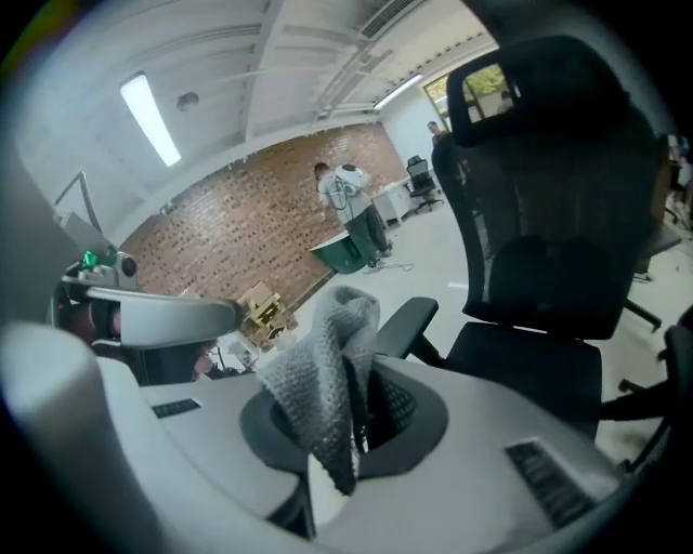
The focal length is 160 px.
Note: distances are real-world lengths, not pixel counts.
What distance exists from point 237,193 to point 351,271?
2.209m

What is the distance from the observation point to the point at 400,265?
6.873 feet

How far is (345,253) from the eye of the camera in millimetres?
2545

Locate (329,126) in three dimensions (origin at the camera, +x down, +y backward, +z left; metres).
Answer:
(-3.232, -2.765, 0.381)

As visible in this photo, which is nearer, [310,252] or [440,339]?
[440,339]

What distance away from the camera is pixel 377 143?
351.8 cm

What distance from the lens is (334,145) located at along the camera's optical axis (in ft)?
9.529

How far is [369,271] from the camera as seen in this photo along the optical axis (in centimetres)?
239.8

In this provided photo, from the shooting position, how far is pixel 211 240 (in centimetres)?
193.8

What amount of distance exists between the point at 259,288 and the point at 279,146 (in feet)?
8.198

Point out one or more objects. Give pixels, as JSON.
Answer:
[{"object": "grey cloth", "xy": [316, 363]}]

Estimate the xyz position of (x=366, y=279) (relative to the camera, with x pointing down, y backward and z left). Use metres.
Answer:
(0.050, -2.264, -0.267)

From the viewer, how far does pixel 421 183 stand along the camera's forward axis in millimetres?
3494

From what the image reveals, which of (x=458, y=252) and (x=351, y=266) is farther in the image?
(x=351, y=266)

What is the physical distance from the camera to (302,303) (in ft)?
8.760

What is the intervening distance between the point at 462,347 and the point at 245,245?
8.805 ft

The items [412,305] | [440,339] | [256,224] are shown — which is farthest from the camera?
[256,224]

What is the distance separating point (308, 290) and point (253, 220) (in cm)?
143.3
